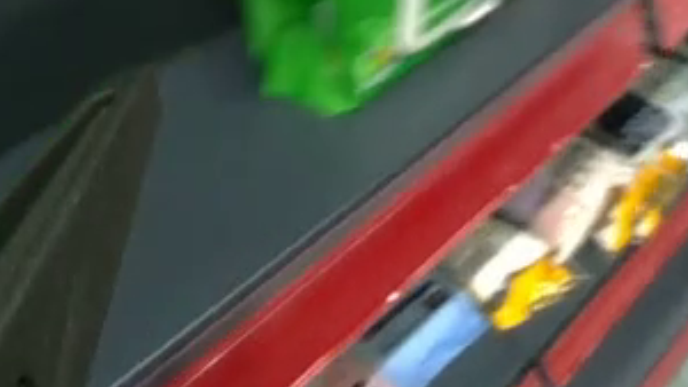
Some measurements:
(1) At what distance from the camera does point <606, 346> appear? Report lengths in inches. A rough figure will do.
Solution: About 45 in from the camera.
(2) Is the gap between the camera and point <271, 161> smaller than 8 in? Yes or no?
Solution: No.
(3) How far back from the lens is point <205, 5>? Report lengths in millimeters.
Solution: Roughly 439 mm.
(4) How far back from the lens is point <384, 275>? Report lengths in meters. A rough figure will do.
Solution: It's about 0.33 m away.
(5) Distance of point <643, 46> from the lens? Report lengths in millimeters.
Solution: About 412 mm.
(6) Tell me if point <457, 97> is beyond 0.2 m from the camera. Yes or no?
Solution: Yes.
